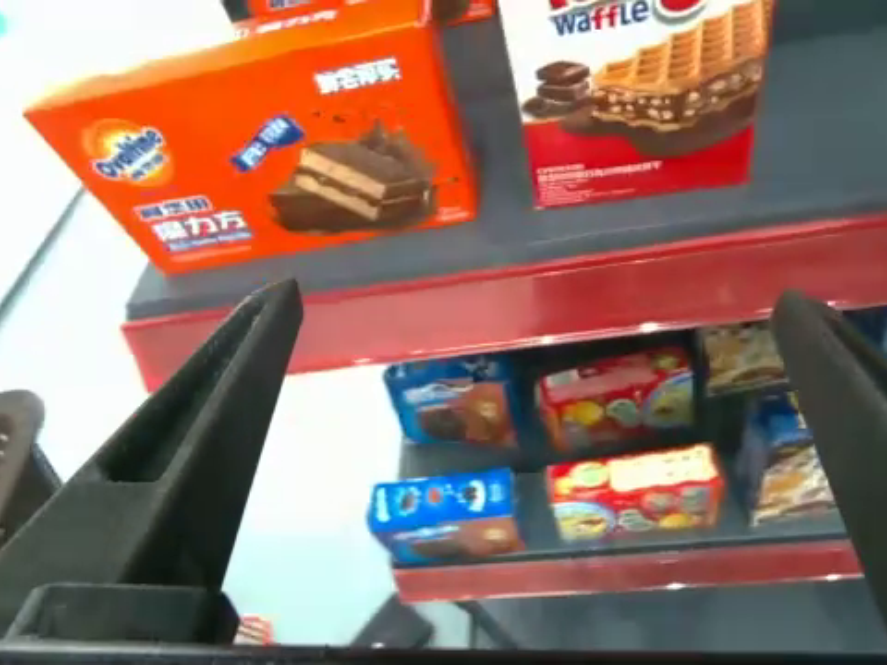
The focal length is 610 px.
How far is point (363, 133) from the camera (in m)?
0.253
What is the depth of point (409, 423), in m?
0.699
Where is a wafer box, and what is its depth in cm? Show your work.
Pixel: (638, 71)
Edge pixels: (518, 103), (756, 103)
Span in the image = 756 - 518 = 238 px
True span ≈ 9.6 cm
Depth = focal length · true span / span in the image = 610 · 9.6 / 238 = 24.6 cm
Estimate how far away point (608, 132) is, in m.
0.252
